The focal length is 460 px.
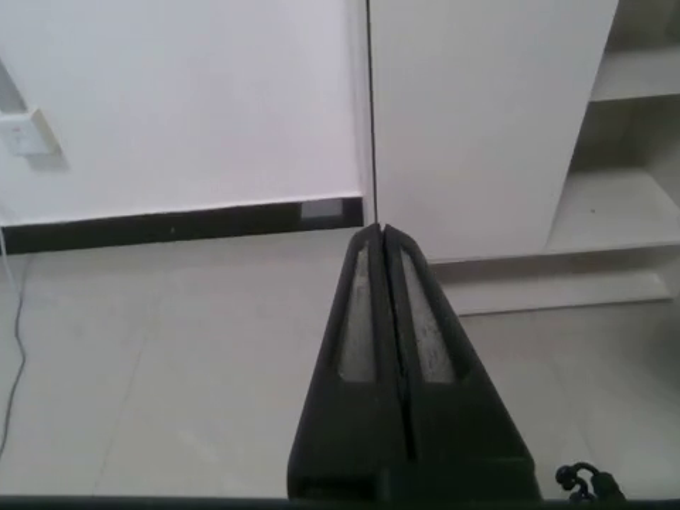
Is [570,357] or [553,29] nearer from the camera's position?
[553,29]

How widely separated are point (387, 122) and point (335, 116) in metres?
0.280

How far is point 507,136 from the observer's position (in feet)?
1.700

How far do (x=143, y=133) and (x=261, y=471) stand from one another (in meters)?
0.554

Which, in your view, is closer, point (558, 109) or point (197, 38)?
point (558, 109)

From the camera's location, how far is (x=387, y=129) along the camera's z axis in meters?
0.506

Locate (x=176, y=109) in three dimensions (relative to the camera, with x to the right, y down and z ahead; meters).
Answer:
(-0.261, -0.231, 0.743)

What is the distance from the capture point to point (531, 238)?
0.621m

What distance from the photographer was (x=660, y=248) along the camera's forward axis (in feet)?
2.328

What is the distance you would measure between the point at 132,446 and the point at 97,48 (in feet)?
1.870

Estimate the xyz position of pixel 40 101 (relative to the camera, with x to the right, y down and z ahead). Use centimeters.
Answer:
(-46.8, -24.0, 72.7)

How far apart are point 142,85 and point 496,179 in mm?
545

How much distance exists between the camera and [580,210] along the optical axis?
0.692 m

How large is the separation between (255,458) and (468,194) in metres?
0.432

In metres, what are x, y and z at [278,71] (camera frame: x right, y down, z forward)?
(-0.095, -0.279, 0.711)

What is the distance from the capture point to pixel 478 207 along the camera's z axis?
1.909ft

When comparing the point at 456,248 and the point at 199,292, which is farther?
the point at 199,292

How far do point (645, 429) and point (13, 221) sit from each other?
1078mm

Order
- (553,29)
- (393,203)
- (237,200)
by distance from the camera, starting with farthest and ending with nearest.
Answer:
1. (237,200)
2. (393,203)
3. (553,29)

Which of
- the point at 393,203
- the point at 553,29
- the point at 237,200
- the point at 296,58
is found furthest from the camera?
the point at 237,200

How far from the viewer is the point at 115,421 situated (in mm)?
651

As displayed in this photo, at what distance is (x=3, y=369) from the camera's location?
0.727m

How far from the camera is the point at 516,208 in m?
0.586
